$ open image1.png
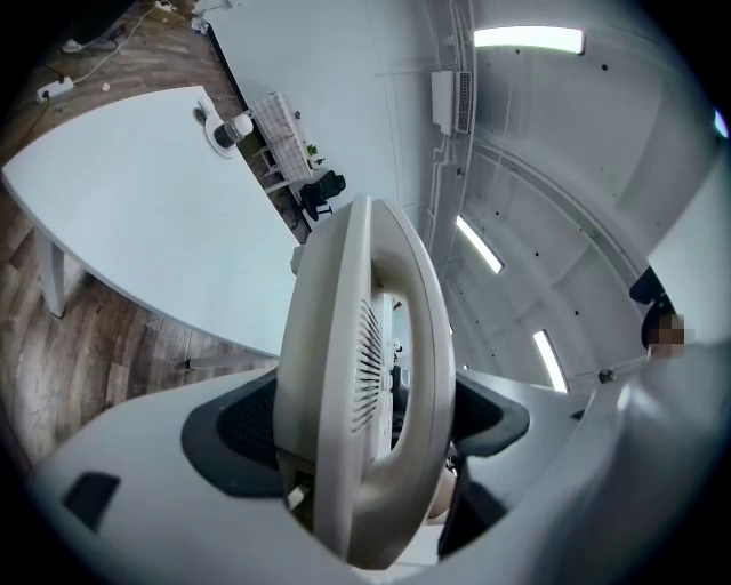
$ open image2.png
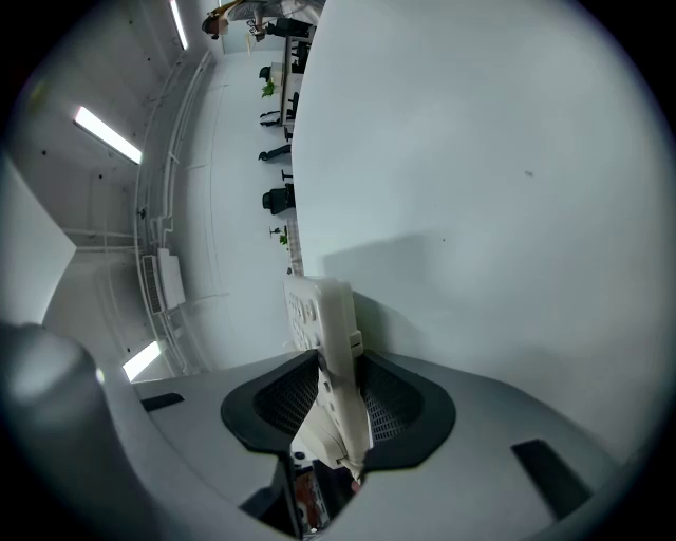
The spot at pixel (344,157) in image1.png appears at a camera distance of 7.6 feet.
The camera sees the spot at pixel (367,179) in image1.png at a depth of 9.0 feet.
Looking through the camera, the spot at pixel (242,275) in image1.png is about 1.3 feet away.
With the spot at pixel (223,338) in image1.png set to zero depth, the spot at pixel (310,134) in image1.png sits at 5.3 feet.
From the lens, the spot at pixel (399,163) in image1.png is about 8.5 feet away.
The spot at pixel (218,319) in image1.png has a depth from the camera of 0.9 feet.
